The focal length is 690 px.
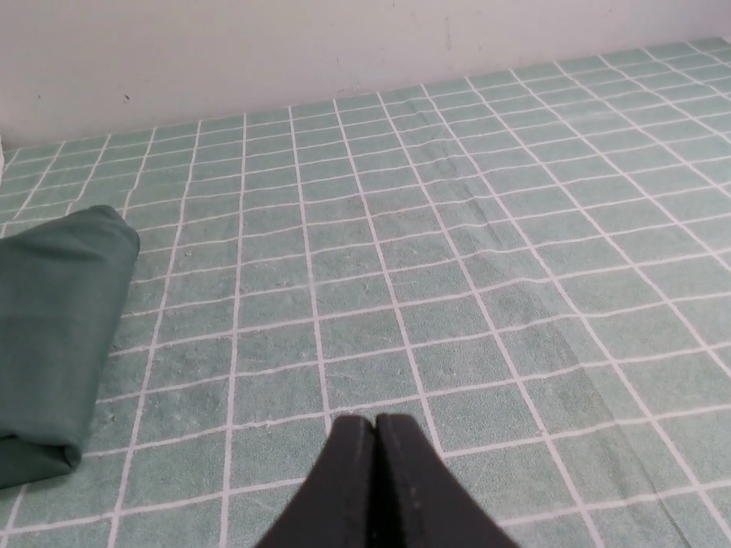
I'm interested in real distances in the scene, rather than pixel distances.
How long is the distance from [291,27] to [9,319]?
44.9 cm

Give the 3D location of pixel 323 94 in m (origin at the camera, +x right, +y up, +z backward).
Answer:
(-0.046, 0.194, -0.749)

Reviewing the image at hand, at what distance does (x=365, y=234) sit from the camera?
48.6cm

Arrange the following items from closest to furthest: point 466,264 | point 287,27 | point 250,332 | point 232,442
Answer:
point 232,442, point 250,332, point 466,264, point 287,27

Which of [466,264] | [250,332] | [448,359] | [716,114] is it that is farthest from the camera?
[716,114]

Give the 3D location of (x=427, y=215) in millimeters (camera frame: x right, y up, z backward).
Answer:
(45, 42, -499)

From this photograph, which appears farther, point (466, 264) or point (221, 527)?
point (466, 264)

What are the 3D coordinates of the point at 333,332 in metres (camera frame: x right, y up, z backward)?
(-0.018, -0.034, -0.391)

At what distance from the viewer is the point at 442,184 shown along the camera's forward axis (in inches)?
21.29

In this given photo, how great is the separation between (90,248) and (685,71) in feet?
1.923

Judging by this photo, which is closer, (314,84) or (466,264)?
(466,264)

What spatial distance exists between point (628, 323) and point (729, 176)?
199mm

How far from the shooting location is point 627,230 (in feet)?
1.484

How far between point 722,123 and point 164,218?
1.506 feet

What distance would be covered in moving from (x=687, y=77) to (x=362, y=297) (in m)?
0.456

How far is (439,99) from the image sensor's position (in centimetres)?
70.7

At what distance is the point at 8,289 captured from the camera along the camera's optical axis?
1.299 feet

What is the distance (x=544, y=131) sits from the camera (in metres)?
0.606

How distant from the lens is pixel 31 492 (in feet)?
1.029

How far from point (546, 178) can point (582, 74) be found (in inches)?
9.86

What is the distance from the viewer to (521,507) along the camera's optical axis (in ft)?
0.912

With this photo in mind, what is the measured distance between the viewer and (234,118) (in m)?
0.732

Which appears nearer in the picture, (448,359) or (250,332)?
(448,359)
